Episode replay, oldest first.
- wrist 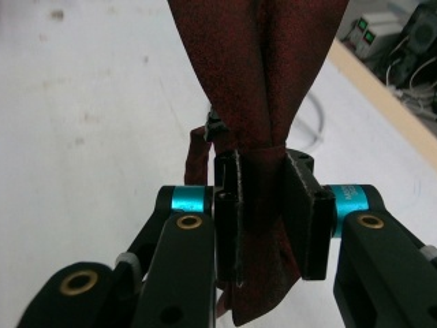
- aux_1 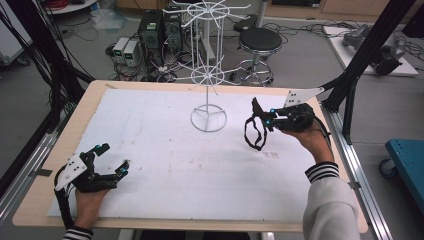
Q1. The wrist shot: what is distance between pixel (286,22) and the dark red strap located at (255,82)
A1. 1.9 cm

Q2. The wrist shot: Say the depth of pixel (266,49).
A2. 8.9 cm

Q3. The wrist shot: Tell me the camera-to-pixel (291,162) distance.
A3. 9.4 cm

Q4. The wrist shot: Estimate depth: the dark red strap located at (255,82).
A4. 8.7 cm

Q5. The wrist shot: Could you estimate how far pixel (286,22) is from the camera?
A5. 8.4 cm

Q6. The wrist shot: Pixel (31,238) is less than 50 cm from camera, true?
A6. yes

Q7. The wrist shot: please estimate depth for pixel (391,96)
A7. 40.7 cm

